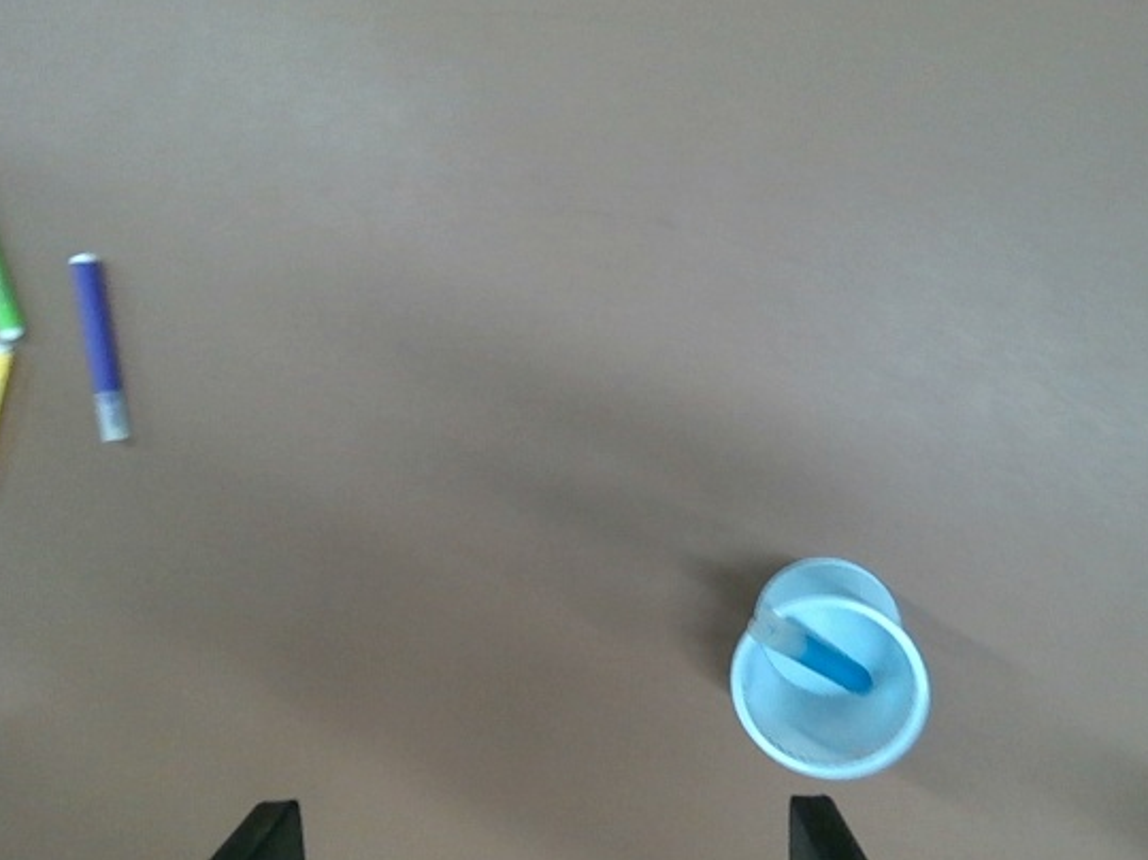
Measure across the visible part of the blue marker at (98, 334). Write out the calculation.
Real size ≈ 13.3 cm
Edges: (84, 253), (116, 440)
Size in pixels = √((116 - 84)² + (440 - 253)²) = 190 px
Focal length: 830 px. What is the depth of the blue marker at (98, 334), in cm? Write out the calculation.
Depth = focal length · real size / size in pixels = 830 · 13.3 / 190 = 58.1 cm
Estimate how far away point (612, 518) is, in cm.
50.9
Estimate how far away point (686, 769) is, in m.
0.52
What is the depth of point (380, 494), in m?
0.55
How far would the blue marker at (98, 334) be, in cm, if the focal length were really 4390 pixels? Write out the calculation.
Depth = focal length · real size / size in pixels = 4390 · 13.3 / 190 = 307.3 cm
